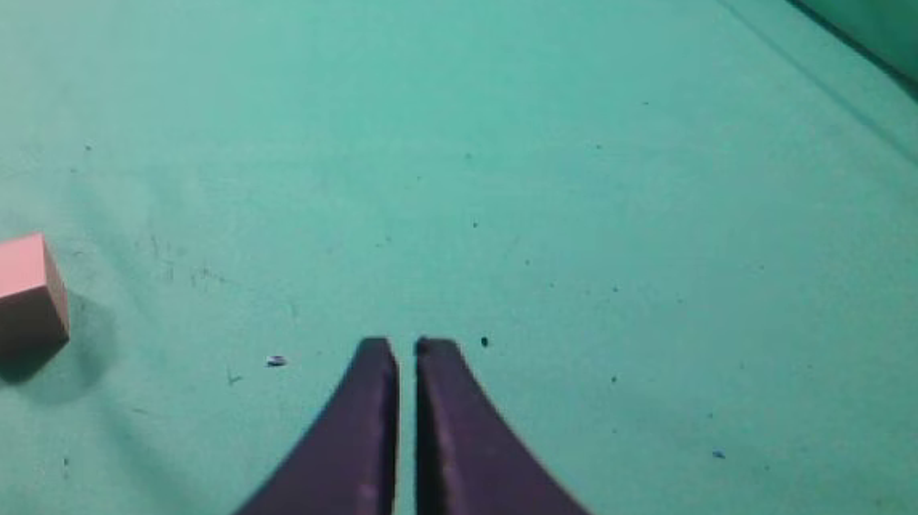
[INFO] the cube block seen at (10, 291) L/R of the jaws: Left
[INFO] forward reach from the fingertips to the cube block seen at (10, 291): 15 cm
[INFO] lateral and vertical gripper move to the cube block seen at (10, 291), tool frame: 14 cm to the left, 8 cm down
